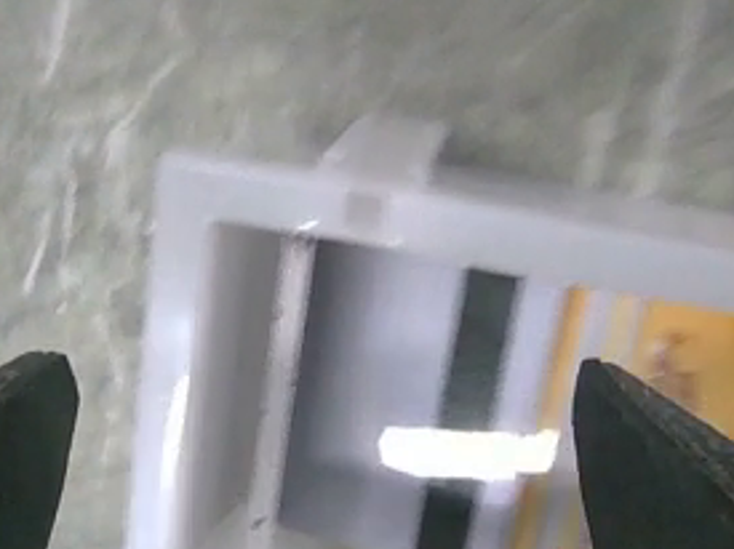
Which is closest to the camera between point (x=172, y=214) and point (x=81, y=33)?

point (x=172, y=214)

What's the z-distance of point (x=166, y=211) from the camera?

roughly 6.8 inches

Need depth of point (x=318, y=462) from the camera.

roughly 10.7 inches

Distance from camera to point (x=473, y=438): does it exceed 7 inches? (yes/no)

yes

Taking depth into account, what's the distance between point (x=172, y=214) and point (x=201, y=110)?

roughly 3.3 inches

